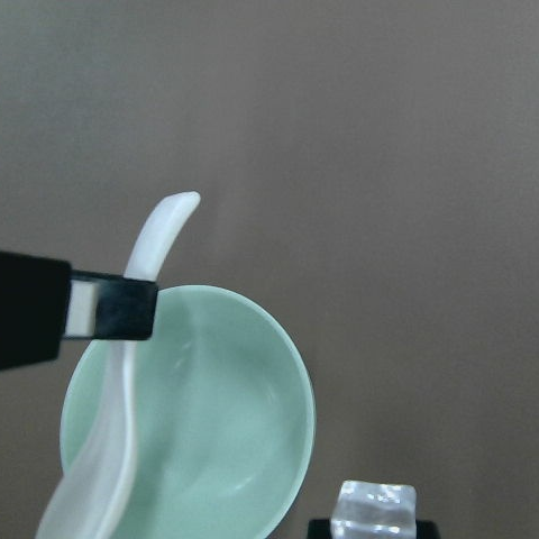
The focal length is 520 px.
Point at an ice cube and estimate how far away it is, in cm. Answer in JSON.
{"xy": [376, 506], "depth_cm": 13.5}
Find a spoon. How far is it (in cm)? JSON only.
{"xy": [108, 460], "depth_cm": 17.8}
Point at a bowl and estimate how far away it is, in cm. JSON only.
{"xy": [229, 404], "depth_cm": 29.9}
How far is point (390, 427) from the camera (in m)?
0.281
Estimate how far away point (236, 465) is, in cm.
28.9
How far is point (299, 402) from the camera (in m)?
0.254
